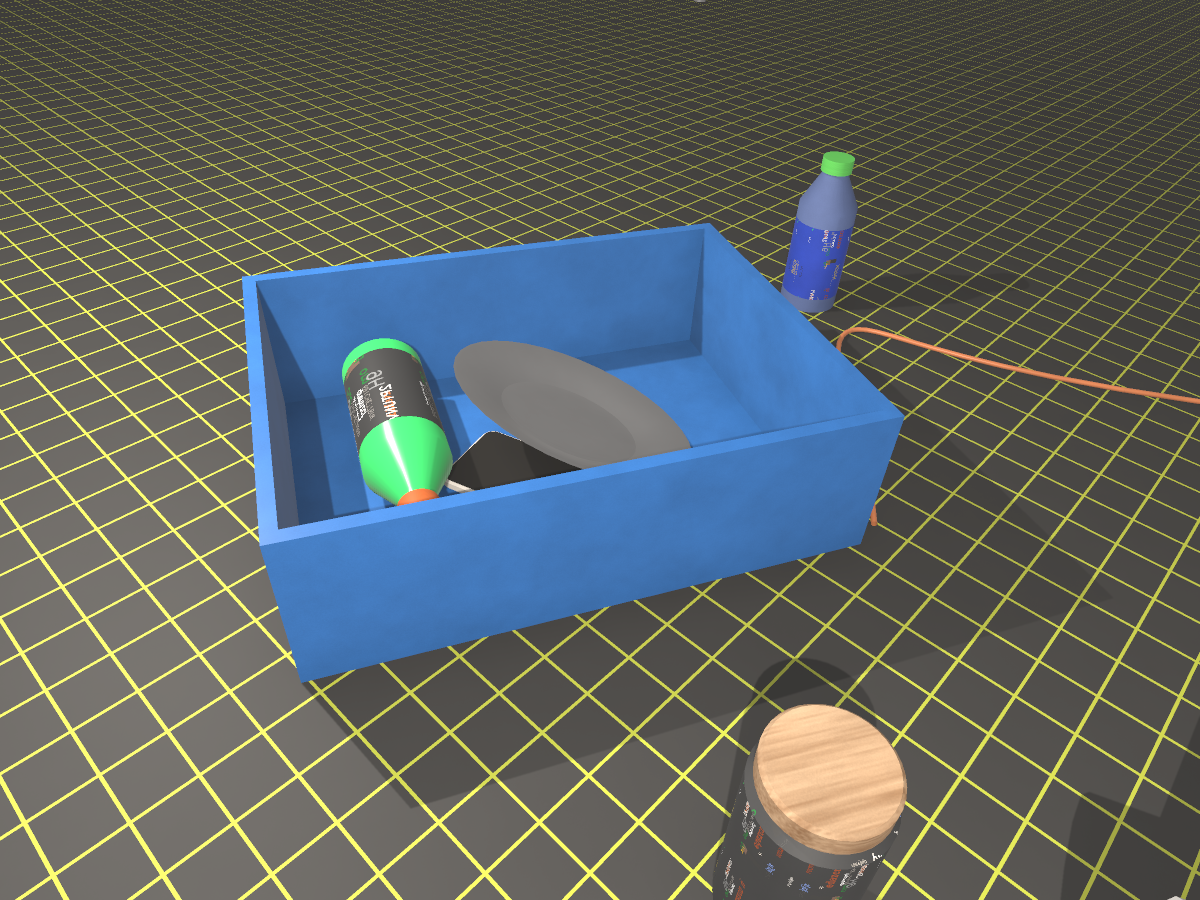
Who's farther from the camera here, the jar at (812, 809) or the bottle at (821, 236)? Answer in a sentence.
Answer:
The bottle is further away.
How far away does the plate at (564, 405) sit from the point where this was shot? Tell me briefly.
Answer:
Estimated at 69.8 centimetres.
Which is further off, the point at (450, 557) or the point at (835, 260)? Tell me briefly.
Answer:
Farther: the point at (835, 260)
